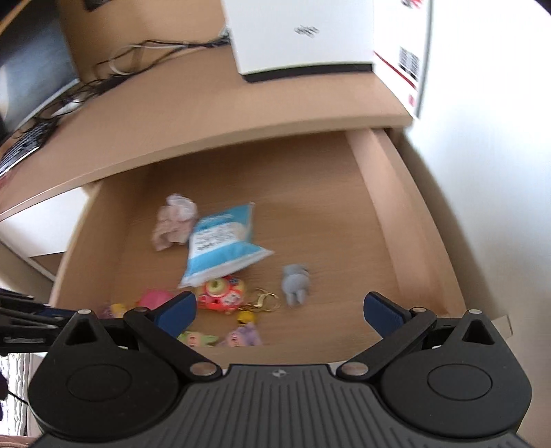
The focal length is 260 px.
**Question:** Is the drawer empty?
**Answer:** No, there are several small items in the drawer.

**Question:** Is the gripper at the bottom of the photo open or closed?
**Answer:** The gripper is open.

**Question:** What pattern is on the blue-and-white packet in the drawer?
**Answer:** Checkered

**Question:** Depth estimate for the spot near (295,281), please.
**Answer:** It's 0.331 metres away.

